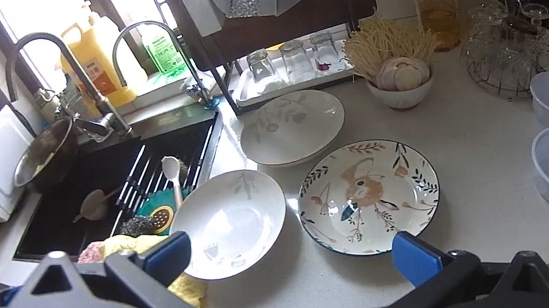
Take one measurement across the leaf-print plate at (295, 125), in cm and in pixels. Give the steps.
True size ~ 18.4 cm
Edge pixels: (244, 152), (341, 104)
Size in the image = sqrt((341 - 244)**2 + (152 - 104)**2) = 108 px
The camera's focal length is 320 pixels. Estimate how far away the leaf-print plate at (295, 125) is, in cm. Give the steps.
Distance = focal length * true size / size in the image = 320 * 18.4 / 108 = 54.5 cm
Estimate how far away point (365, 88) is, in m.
0.589
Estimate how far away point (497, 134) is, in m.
0.413
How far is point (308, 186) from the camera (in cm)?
43.7
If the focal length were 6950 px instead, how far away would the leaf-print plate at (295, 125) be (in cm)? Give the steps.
Distance = focal length * true size / size in the image = 6950 * 18.4 / 108 = 1184.1 cm
